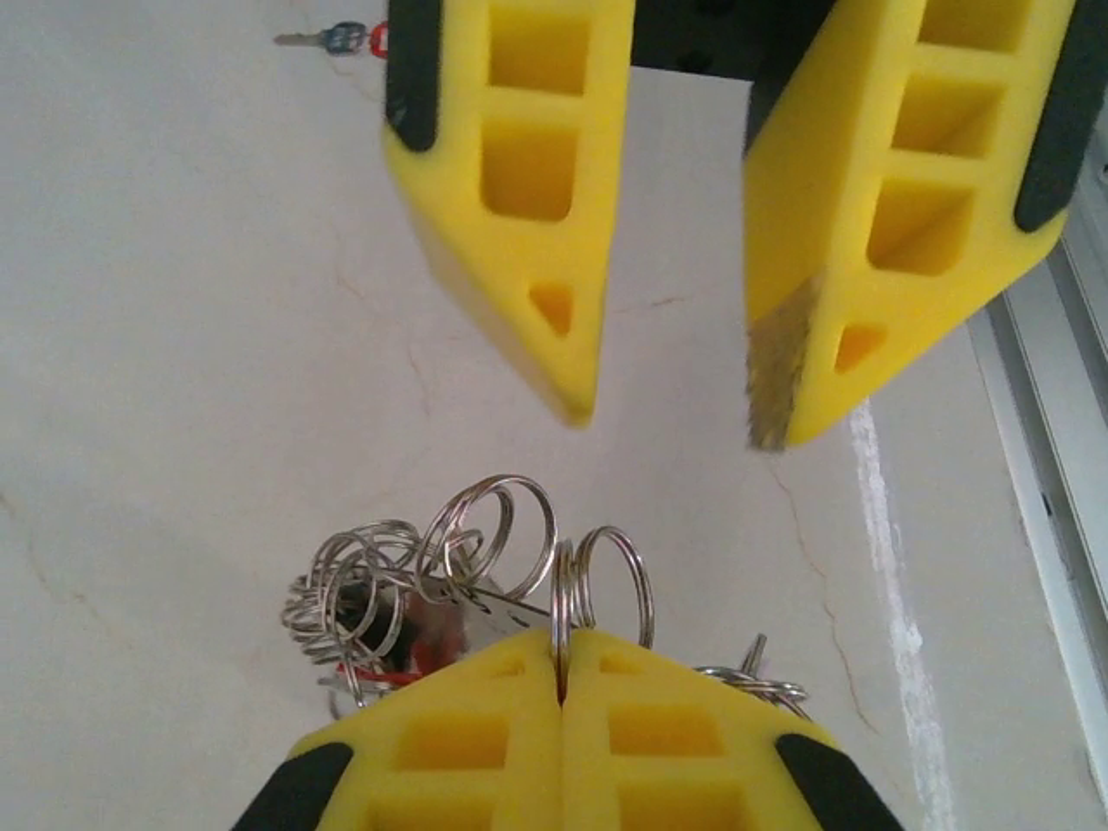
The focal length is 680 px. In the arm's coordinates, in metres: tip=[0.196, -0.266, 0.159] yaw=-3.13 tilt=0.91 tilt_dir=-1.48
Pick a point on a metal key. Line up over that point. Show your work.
Metal key: at (348, 35)
Spot straight below the gripper: (616, 712)
Error right in the picture ≈ -0.132 m
Error up in the picture ≈ 0.349 m
Picture right, in the arm's axes = (cos(yaw), sin(yaw)) = (cos(-3.13), sin(-3.13)) = (-1.000, -0.012)
Picture up, in the arm's axes = (-sin(yaw), cos(yaw)) = (0.012, -1.000)
Move = error right × picture right + error up × picture up = -0.132 × (-1.000, -0.012) + 0.349 × (0.012, -1.000) = (0.136, -0.347) m
New position = tip + move = (0.196, -0.266) + (0.136, -0.347) = (0.332, -0.613) m
Length of the move = √(0.136² + (-0.347)²) = 0.373 m
Lined up before the move (within 0.02 m)? 0.373 ≥ 0.02, so no
